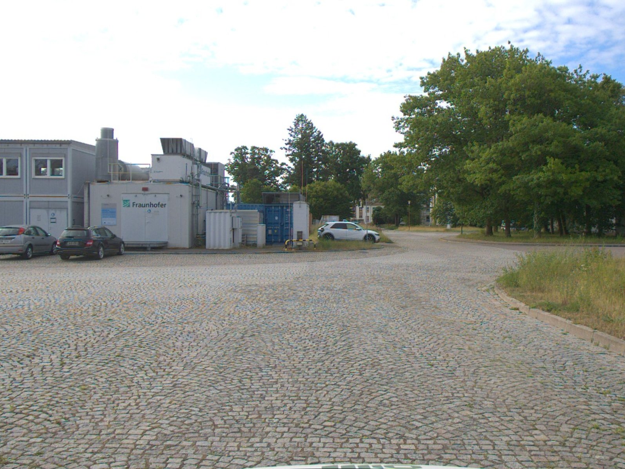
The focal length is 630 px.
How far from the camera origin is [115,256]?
3182 centimetres

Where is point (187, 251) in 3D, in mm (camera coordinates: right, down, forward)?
(-6728, 859, 34371)

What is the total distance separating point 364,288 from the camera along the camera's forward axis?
16138mm

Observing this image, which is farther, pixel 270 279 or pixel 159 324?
pixel 270 279

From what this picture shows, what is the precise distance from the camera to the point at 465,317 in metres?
11.2

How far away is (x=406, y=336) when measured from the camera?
8.95 metres

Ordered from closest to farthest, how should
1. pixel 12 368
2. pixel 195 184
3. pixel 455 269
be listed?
pixel 12 368 < pixel 455 269 < pixel 195 184

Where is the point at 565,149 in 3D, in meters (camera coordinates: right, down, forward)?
(20.12, -6.45, 49.33)

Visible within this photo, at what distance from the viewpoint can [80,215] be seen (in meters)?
37.0

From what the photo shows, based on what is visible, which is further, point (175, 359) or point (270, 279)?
point (270, 279)

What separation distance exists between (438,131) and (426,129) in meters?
1.35

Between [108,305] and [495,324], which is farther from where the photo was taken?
[108,305]

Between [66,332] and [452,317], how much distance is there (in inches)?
250

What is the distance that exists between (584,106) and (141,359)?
157 ft

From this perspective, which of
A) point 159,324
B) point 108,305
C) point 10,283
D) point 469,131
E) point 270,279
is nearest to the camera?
point 159,324

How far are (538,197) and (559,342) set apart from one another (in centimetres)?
4454

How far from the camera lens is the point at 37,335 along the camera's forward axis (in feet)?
28.5

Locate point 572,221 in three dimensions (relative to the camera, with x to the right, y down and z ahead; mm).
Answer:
(24323, -1128, 58090)

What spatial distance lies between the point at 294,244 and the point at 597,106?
93.0ft

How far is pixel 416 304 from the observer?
1300cm

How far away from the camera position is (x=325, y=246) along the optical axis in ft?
123

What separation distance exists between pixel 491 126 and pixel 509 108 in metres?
8.02

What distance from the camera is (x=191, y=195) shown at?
118 feet
